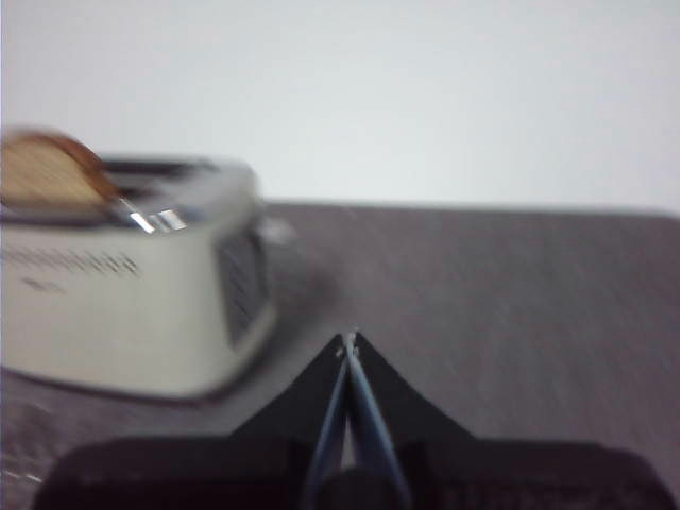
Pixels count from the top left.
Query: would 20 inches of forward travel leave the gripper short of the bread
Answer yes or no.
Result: No.
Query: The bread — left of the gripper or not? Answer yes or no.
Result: Yes.
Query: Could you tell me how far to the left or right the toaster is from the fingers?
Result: Left by 6.0 inches.
